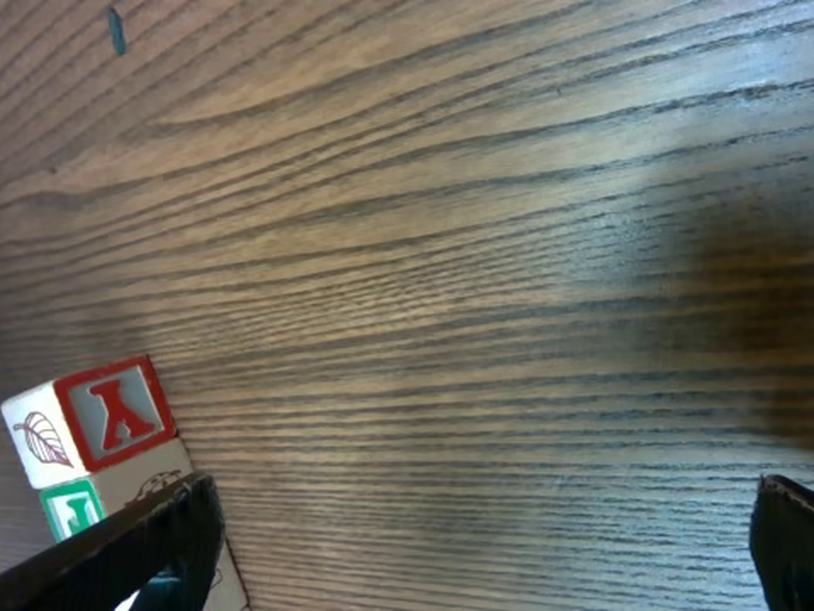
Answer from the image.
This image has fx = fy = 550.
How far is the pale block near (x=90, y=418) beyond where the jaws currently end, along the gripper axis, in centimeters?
It's 6.0 centimeters.

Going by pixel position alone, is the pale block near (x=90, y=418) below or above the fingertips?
The pale block near (x=90, y=418) appears above the fingertips in the shot.

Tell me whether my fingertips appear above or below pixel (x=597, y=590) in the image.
The fingertips appear above pixel (x=597, y=590) in the image.

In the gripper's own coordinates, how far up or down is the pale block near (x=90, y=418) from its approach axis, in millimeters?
You'd move 27 millimeters down.

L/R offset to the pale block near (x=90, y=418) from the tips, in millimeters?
116 millimeters to the left or so.

